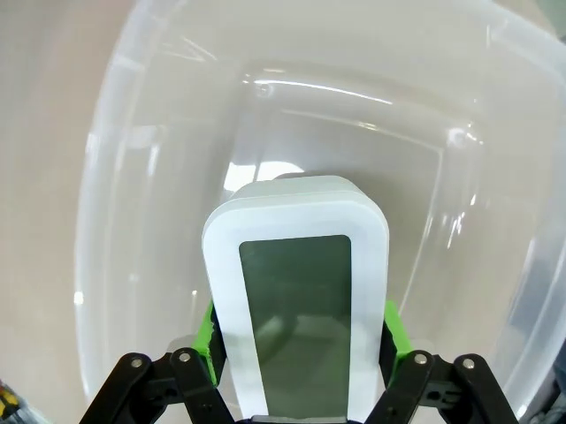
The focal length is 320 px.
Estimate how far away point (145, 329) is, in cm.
20.3
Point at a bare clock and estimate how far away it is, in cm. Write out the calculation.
Location: (297, 297)
Edges: (213, 293), (384, 299)
Span in pixels = sqrt((384 - 213)^2 + (299 - 293)^2) = 171 px
Physical span ≈ 6.1 cm
Distance from the camera = focal length * physical span / span in pixels = 320 * 6.1 / 171 = 11.4 cm
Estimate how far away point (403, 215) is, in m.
0.160
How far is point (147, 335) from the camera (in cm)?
20.3
